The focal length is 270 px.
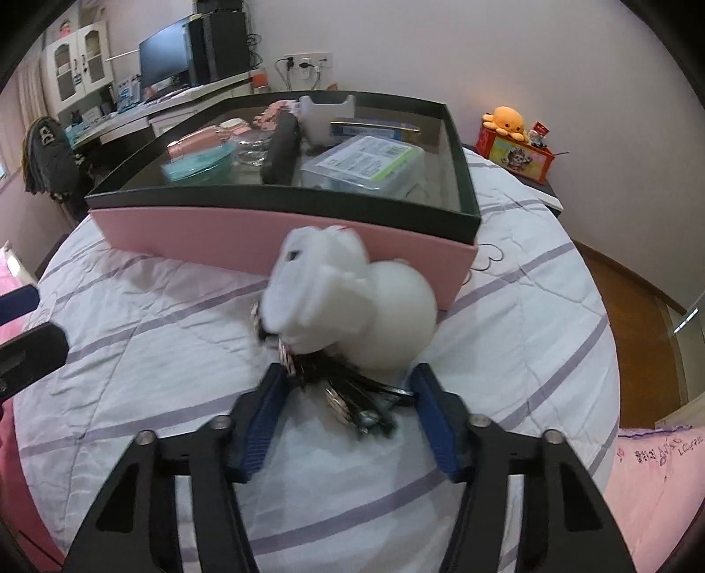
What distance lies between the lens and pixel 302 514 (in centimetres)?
8.1

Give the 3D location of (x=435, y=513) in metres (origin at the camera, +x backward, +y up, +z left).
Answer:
(-0.080, -0.084, -0.035)

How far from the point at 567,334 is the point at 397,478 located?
0.132 m

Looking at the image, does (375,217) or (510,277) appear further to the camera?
(510,277)

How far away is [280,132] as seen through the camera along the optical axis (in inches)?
6.99

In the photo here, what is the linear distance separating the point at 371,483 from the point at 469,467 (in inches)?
1.76

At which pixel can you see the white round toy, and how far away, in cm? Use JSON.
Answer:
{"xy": [353, 300], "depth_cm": 9.0}

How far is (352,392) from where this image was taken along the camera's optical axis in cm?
10.3

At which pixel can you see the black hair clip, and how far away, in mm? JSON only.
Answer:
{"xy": [353, 397], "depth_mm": 101}

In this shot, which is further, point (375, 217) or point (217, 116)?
point (217, 116)

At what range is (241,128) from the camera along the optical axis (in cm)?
25.1

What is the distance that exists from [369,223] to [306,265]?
1.41 inches

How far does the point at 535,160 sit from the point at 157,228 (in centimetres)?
128.0

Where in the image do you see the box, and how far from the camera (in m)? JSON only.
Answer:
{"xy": [198, 234], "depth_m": 0.136}

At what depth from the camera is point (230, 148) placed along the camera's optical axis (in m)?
0.190

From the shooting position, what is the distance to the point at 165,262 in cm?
16.0

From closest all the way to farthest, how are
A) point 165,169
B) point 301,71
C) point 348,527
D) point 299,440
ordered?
point 348,527, point 299,440, point 165,169, point 301,71

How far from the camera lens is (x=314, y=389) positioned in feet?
0.374

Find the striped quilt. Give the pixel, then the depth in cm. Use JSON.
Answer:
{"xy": [146, 344], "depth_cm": 12.3}

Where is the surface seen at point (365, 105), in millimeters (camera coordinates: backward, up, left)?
(-248, 222, -20)

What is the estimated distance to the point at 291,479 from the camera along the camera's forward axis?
0.296 feet
